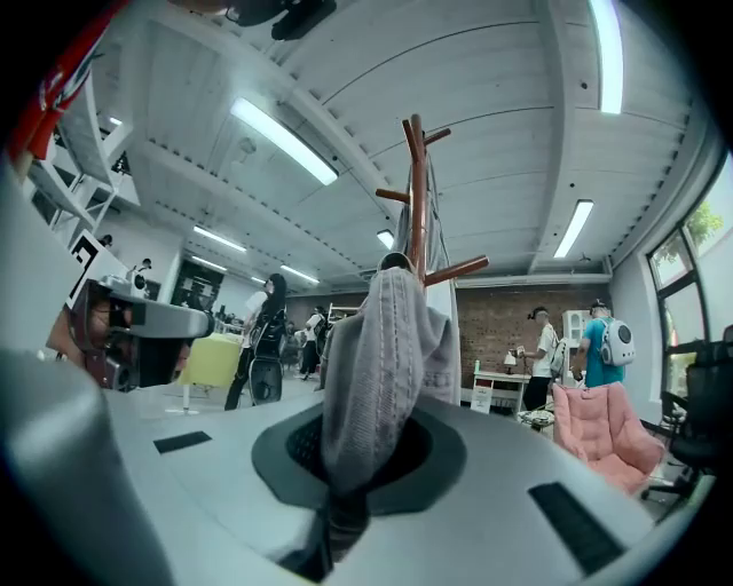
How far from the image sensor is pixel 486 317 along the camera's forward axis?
10.431ft

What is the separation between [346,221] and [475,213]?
76.90 inches

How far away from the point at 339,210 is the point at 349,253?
1344 mm

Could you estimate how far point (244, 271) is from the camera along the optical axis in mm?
4564

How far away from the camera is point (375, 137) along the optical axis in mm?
1345

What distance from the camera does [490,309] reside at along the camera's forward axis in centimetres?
315.6

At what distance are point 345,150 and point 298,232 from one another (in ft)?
6.723

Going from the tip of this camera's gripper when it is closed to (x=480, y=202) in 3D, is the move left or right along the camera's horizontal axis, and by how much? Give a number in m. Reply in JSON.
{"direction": "right", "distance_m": 1.449}

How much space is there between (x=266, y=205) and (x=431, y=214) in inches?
120.58

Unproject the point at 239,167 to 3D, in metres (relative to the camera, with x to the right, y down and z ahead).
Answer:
(-1.694, -1.695, 1.685)

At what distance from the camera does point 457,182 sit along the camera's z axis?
165.3cm

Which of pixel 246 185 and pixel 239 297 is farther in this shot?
pixel 239 297

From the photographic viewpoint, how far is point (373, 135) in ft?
4.339

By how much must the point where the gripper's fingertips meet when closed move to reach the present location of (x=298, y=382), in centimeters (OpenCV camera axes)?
(-145.2, 182.8, 319.7)

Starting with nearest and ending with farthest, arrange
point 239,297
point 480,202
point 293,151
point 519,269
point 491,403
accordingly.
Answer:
point 293,151, point 480,202, point 491,403, point 519,269, point 239,297

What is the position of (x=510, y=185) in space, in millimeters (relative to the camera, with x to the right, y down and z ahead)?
(1644, -1249, 1451)

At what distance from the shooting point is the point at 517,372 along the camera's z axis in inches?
93.71

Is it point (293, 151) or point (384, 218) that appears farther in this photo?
point (384, 218)

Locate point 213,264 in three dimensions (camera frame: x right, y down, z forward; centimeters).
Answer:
(-436.6, -84.3, 393.9)

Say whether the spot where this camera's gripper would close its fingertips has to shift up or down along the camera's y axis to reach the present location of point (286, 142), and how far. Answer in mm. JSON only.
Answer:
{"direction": "up", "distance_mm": 1379}

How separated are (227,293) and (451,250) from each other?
5.774m

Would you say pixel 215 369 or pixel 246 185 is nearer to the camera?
pixel 215 369

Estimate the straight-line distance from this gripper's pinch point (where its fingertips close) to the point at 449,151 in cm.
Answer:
208.5

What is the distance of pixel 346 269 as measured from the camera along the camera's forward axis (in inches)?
174.27

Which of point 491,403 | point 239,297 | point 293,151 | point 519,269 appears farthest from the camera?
point 239,297

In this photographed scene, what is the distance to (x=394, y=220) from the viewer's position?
8.246 ft

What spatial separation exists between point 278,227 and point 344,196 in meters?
1.576
